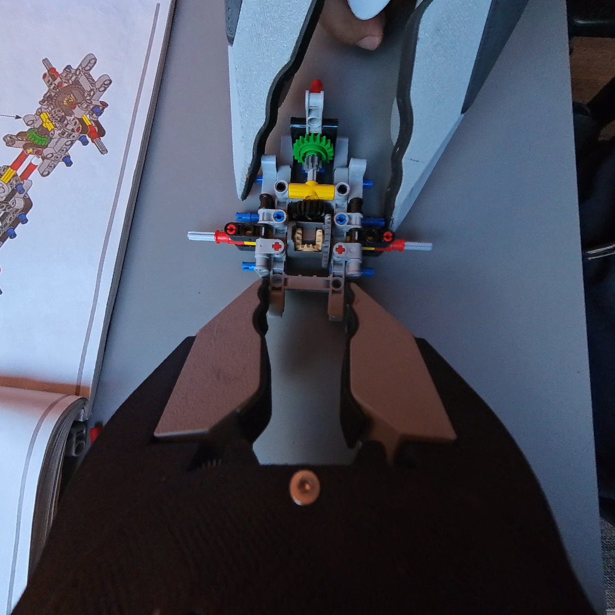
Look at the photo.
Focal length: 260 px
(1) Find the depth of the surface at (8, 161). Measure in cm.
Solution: Approx. 15.1 centimetres.
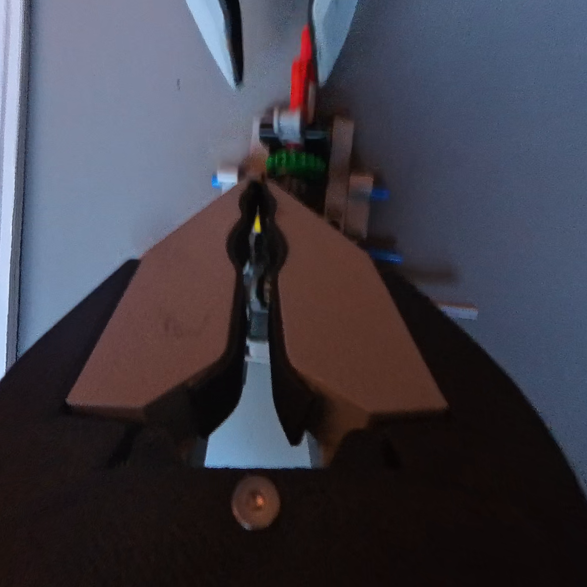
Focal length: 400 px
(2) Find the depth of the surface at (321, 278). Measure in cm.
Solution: Approx. 9.2 centimetres.
